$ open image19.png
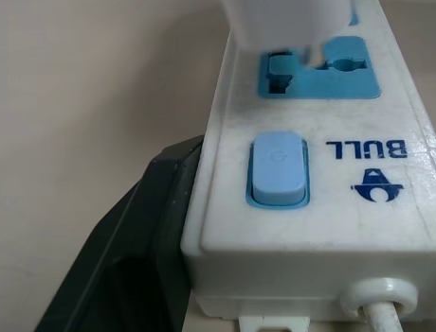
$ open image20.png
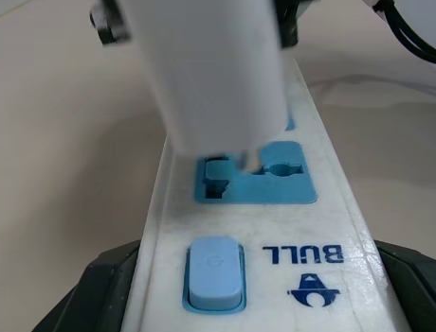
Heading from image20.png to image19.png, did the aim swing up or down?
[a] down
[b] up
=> [a]
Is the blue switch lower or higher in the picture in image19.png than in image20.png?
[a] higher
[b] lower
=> [a]
